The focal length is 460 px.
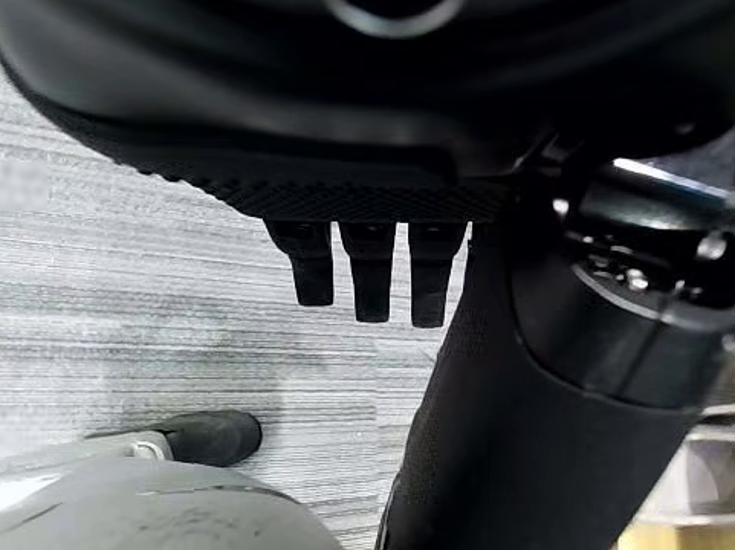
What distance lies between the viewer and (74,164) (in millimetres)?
548

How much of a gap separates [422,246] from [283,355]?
47.2cm

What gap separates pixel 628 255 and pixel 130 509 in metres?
0.121

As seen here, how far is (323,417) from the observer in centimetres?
58.6

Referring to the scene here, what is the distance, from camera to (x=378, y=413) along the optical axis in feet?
1.996

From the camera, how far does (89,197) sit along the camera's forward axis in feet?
1.797

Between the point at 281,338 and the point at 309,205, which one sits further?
the point at 281,338

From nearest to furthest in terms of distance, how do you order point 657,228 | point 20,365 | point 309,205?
point 657,228 < point 309,205 < point 20,365

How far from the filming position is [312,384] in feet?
1.926

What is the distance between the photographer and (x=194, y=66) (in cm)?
5.1

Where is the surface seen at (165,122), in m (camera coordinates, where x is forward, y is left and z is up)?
(0.057, 0.023, 0.017)

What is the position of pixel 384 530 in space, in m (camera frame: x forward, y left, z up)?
(0.093, -0.004, -0.053)

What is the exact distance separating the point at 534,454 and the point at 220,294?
1.795 ft

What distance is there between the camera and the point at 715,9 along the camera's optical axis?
0.039 metres

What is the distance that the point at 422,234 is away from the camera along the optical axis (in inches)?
5.06

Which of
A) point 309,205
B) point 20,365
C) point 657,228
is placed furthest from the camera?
point 20,365

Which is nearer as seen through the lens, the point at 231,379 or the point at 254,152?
the point at 254,152

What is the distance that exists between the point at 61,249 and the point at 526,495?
1.927ft

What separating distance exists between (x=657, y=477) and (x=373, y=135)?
6.0 centimetres

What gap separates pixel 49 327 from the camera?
521 millimetres

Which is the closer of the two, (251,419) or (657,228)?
(657,228)

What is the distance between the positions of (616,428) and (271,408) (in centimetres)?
55.5

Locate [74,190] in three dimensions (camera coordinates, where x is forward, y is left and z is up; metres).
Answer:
(0.544, 0.316, 0.090)
